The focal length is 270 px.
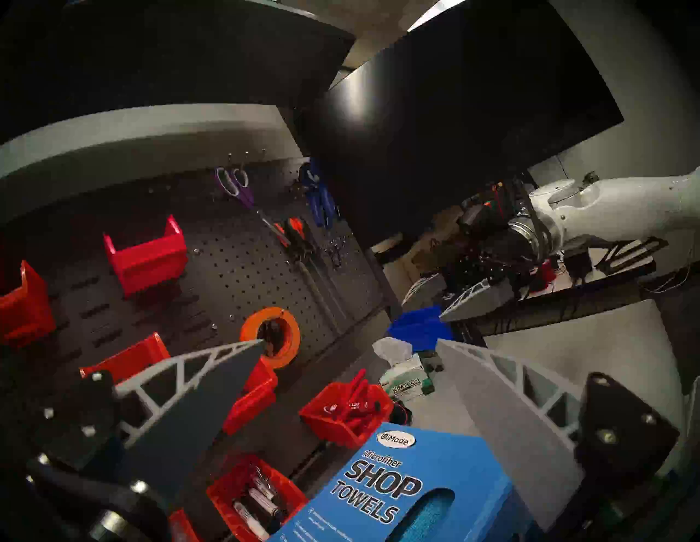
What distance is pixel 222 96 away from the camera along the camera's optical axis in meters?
0.609

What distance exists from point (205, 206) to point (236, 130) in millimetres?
397

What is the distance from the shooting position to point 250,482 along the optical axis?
400mm

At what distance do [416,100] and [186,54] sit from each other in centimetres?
47.4

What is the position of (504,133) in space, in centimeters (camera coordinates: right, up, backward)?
(29.3, 26.1, -46.0)

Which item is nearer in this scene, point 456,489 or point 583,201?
point 456,489

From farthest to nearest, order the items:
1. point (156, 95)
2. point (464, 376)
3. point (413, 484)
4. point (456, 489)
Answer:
point (156, 95) > point (413, 484) > point (456, 489) > point (464, 376)

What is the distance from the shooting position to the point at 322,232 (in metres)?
0.741

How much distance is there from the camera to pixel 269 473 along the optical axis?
1.195ft

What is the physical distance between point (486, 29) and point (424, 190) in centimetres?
33.8

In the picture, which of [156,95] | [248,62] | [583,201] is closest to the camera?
[583,201]

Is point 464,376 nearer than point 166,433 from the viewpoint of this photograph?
No

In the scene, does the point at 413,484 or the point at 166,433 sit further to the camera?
the point at 413,484

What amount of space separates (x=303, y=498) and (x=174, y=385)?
0.373 metres

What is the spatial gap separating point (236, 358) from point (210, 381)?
0.049 feet

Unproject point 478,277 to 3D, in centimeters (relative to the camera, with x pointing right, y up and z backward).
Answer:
(17.0, -0.8, -34.1)

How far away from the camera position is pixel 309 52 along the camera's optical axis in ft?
1.972

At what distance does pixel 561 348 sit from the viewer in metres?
0.513

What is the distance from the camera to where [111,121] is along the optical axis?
54.9 cm

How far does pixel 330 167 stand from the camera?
0.604m

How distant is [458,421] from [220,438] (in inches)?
17.87

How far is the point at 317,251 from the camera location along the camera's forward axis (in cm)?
68.9

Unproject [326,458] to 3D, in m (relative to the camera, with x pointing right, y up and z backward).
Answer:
(-0.051, -0.431, -0.574)
